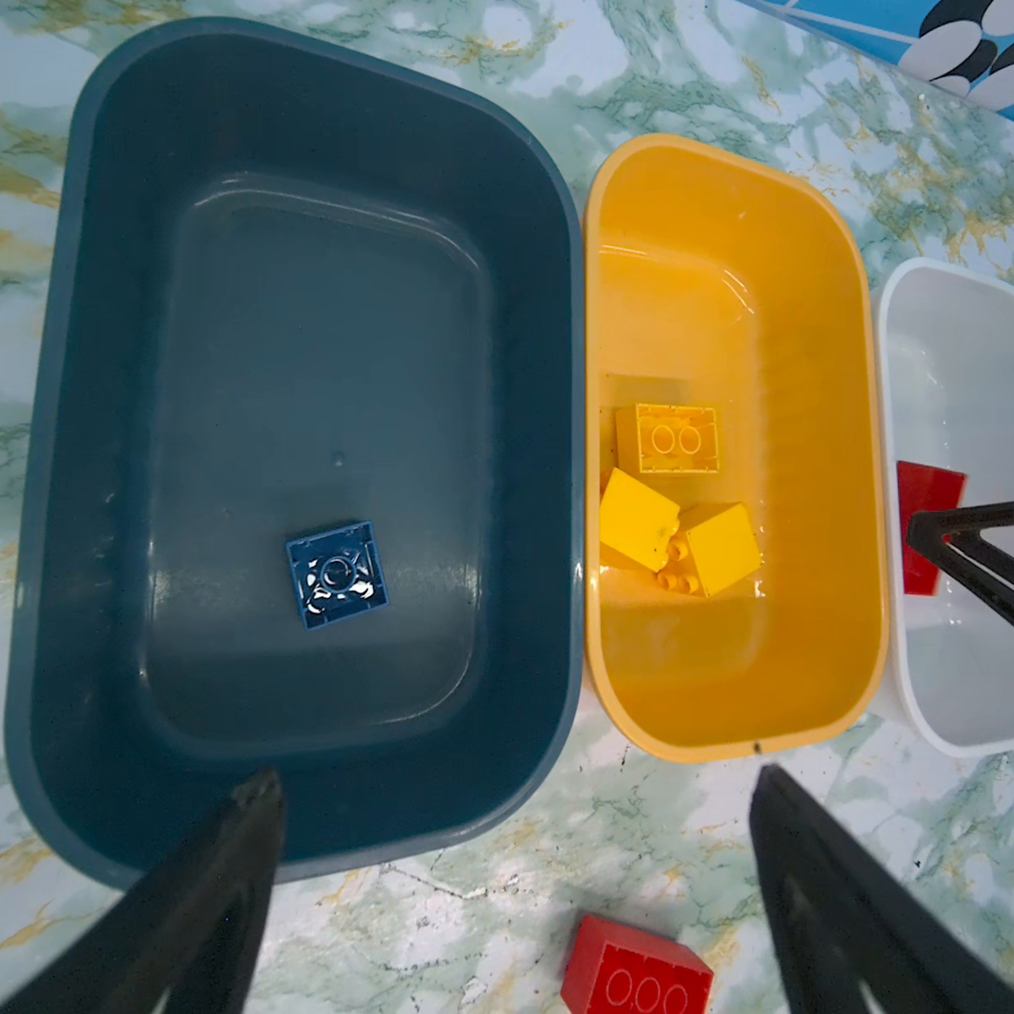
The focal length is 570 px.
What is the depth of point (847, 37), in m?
0.426
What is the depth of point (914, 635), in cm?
36.7
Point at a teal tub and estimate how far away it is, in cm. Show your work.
Location: (88, 438)
Endpoints: (30, 440), (581, 488)
Size in the image = √((581 - 30)² + (488 - 440)²) = 553 px
True size ≈ 16.5 cm
Depth = focal length · true size / size in the image = 570 · 16.5 / 553 = 17.0 cm
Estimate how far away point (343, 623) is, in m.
0.233
